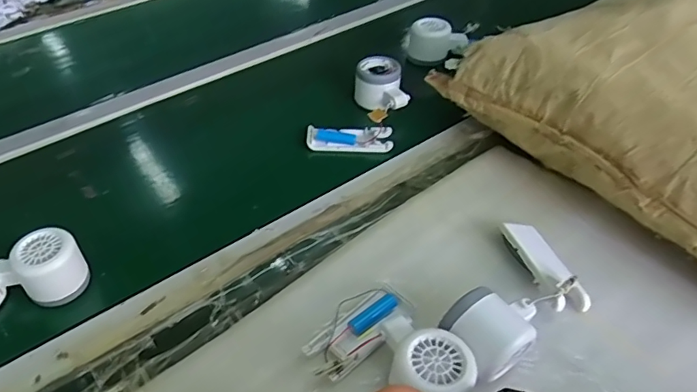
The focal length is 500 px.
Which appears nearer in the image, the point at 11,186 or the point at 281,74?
the point at 11,186

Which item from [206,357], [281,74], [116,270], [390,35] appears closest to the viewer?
[206,357]

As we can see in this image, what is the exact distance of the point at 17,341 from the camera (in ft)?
1.393

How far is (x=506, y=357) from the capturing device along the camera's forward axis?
1.301 ft

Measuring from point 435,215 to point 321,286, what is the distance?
0.496ft

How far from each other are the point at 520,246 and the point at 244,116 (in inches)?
14.87

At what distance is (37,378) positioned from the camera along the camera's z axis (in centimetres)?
38.7

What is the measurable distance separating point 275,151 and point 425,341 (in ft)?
1.082

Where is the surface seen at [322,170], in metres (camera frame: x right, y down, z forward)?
(-0.035, -0.031, 0.629)

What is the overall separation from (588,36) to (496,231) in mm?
211

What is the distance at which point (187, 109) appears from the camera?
0.681 m

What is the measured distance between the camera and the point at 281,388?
15.65 inches

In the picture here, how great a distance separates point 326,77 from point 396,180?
0.763 ft

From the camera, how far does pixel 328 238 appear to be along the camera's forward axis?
518mm

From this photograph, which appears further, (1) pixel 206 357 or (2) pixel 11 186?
(2) pixel 11 186

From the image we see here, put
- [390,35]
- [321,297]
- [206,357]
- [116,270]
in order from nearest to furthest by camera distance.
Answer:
1. [206,357]
2. [321,297]
3. [116,270]
4. [390,35]

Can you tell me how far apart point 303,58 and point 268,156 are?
210mm

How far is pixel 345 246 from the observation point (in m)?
0.514

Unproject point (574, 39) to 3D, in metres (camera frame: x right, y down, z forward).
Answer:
(0.218, -0.153, 0.536)

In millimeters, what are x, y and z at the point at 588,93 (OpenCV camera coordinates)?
(222, -96, 514)

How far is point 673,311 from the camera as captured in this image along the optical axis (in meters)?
0.489

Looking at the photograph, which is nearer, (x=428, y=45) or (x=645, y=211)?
(x=645, y=211)

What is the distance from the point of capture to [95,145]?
61.9 cm
